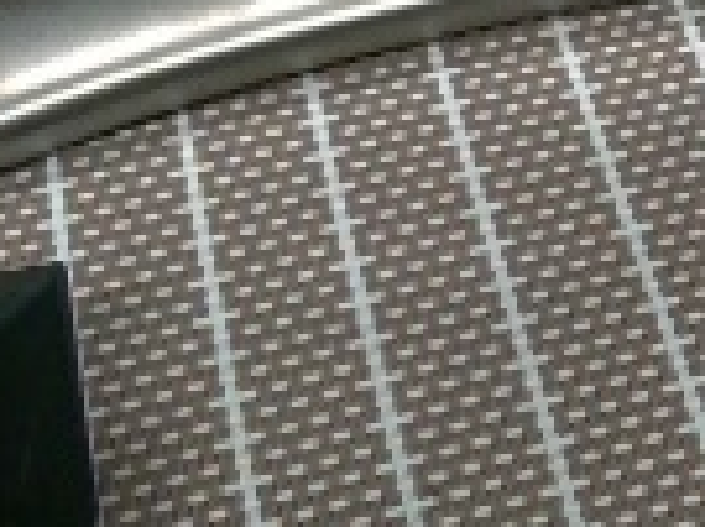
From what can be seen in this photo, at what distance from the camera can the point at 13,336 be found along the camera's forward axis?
0.080 metres

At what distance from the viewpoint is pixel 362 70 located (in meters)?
0.115

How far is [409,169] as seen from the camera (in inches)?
4.32

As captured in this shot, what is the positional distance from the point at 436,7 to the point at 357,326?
3.3 cm

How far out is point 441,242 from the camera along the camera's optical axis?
0.347 ft

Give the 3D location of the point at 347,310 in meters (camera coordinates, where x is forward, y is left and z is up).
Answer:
(0.104, 0.000, -0.004)

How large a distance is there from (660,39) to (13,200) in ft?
0.214

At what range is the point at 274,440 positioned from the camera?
10.0cm

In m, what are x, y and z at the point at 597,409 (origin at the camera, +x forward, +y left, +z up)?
(0.097, -0.021, -0.013)

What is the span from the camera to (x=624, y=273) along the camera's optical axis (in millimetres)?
102

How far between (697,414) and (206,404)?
4.3cm

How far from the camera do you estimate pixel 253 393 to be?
102mm

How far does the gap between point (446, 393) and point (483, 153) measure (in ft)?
0.080

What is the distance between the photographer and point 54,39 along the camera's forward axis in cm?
11.4

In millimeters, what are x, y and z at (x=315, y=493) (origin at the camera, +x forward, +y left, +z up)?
(97, 3, -19)

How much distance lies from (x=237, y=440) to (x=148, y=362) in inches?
0.44

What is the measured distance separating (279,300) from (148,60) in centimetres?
2.7

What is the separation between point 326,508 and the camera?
0.317 feet
